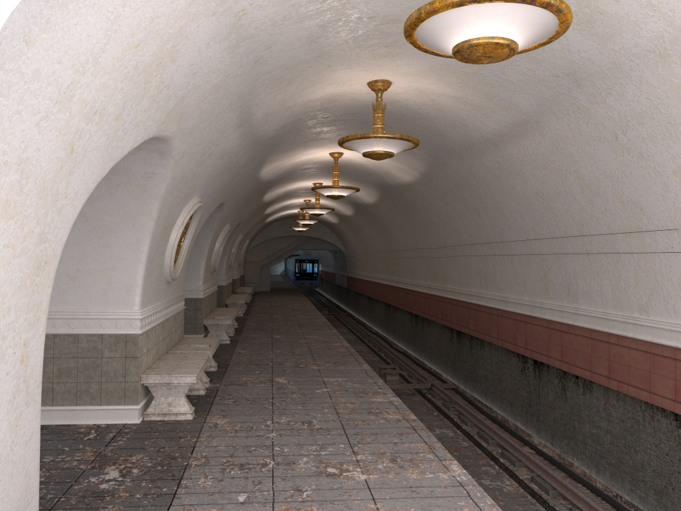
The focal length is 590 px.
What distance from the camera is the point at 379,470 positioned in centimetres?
511

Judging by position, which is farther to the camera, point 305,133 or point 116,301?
point 305,133

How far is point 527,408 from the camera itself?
9779 mm

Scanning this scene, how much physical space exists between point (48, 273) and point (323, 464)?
2.88 meters

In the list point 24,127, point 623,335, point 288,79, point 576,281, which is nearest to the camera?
point 24,127

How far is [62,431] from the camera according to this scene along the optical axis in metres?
6.09

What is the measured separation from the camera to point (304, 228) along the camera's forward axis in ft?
86.1

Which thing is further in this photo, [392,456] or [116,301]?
[116,301]

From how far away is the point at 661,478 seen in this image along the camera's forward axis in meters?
6.43

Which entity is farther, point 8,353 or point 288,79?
point 288,79

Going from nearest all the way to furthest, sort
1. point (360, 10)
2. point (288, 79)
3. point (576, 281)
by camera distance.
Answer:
point (360, 10), point (288, 79), point (576, 281)

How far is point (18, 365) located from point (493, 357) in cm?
937

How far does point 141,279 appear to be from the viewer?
21.2ft

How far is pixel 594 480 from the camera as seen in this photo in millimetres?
7616

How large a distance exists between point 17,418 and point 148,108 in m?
2.19

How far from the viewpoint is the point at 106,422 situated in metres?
6.40

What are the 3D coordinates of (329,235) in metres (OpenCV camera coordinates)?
(-0.58, -1.04, 31.40)

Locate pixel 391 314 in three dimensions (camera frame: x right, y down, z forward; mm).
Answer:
(1804, 2087, 20913)

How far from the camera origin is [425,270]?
1588 cm

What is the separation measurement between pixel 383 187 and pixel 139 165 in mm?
9450

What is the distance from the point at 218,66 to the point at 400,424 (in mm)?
4179

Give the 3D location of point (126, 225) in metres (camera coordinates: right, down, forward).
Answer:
(-2.28, -0.32, 6.30)

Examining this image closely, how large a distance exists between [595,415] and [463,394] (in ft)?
16.6
